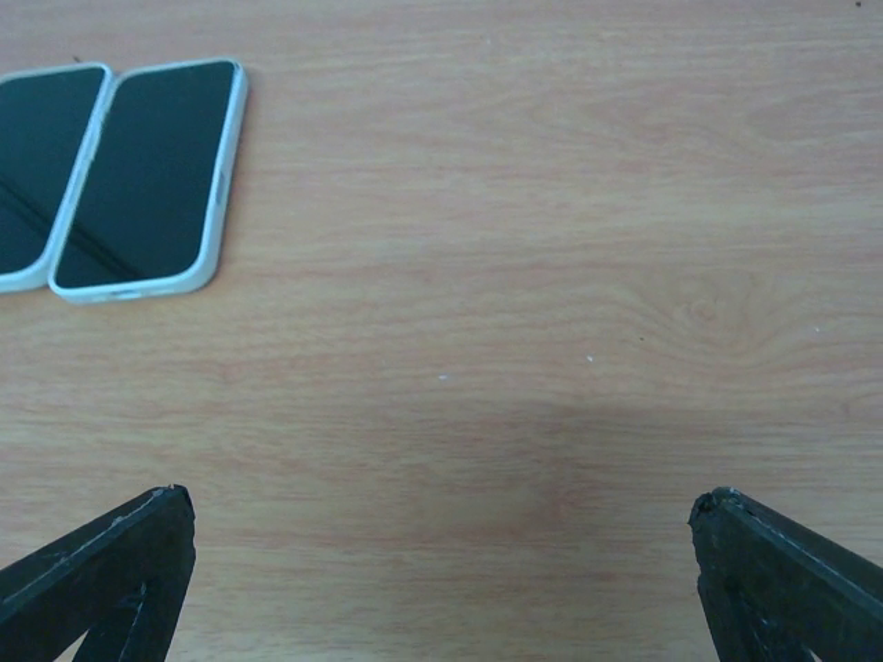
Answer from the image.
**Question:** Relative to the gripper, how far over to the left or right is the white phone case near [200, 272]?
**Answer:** For the white phone case near [200, 272]: 11 centimeters left.

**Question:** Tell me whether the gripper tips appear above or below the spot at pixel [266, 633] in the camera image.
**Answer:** The gripper tips appear above the spot at pixel [266, 633] in the camera image.

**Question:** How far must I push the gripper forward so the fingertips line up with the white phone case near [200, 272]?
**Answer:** The white phone case near [200, 272] is 15 centimeters ahead.

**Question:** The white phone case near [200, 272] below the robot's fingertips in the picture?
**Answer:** No.

